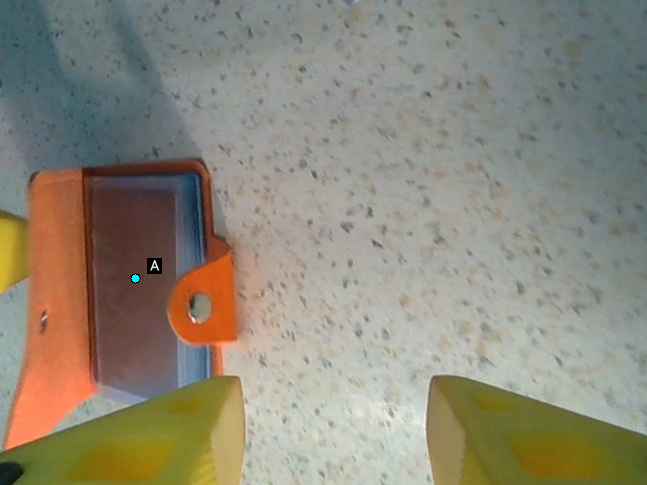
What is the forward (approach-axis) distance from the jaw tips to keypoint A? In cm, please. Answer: about 12.1cm
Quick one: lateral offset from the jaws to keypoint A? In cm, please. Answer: left: 8.1cm
